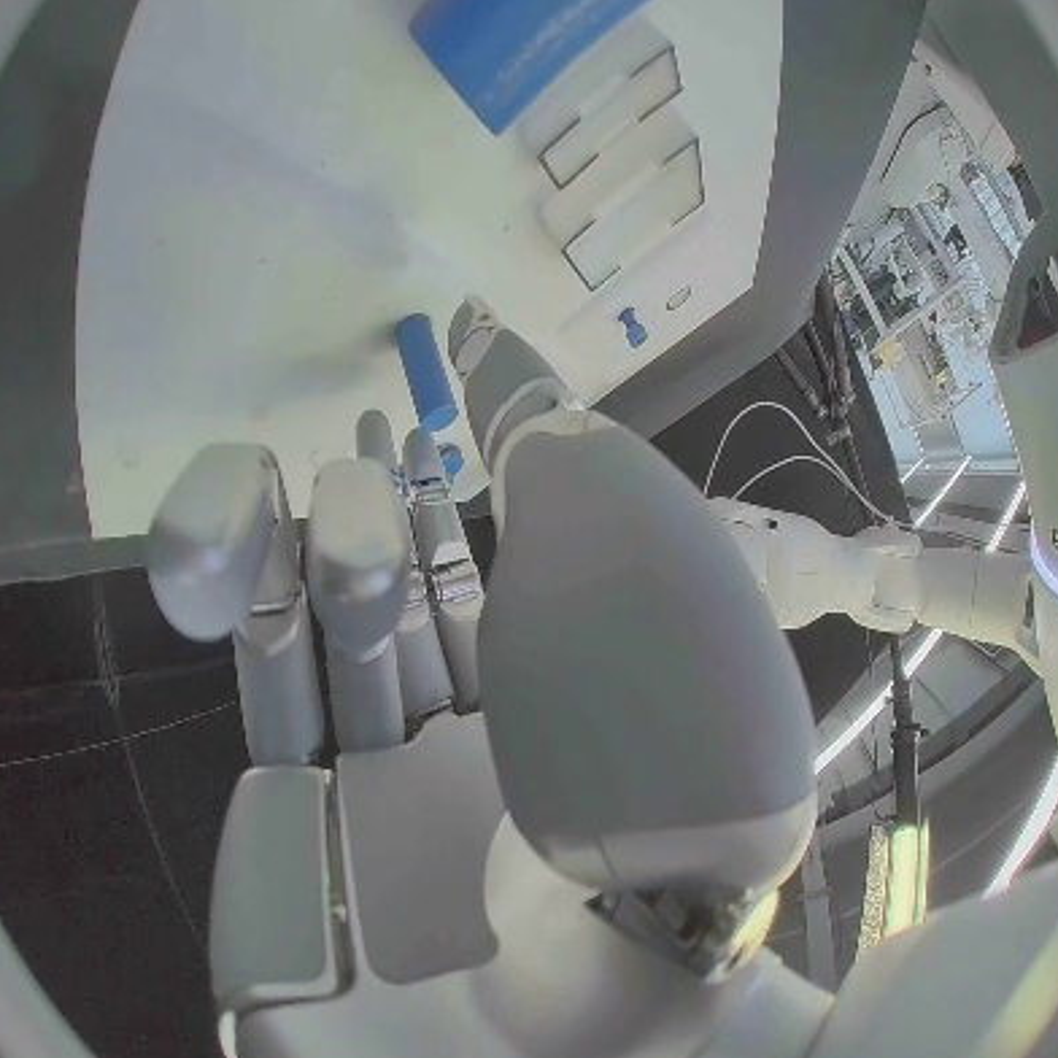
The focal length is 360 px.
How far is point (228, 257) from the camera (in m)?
0.084
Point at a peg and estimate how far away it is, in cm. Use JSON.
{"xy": [427, 373], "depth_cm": 13.4}
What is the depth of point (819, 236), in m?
0.256
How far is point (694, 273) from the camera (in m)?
0.226
